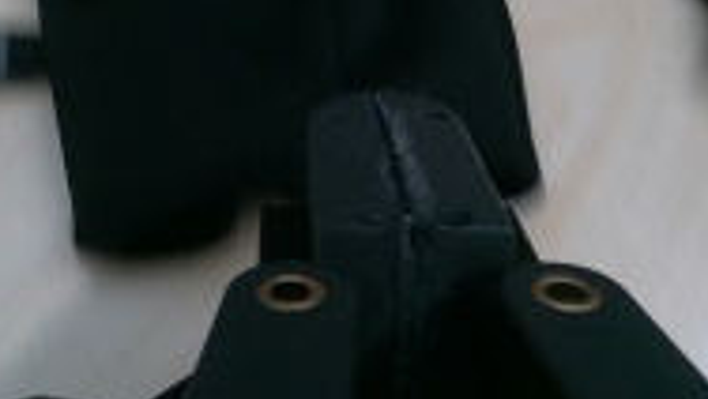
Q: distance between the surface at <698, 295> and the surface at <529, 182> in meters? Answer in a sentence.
The distance separating the surface at <698, 295> and the surface at <529, 182> is roughly 0.037 m.

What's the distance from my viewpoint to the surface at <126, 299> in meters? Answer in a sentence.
As far as I can tell, the surface at <126, 299> is 0.142 m from the camera.

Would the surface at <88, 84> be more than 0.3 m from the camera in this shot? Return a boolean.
false

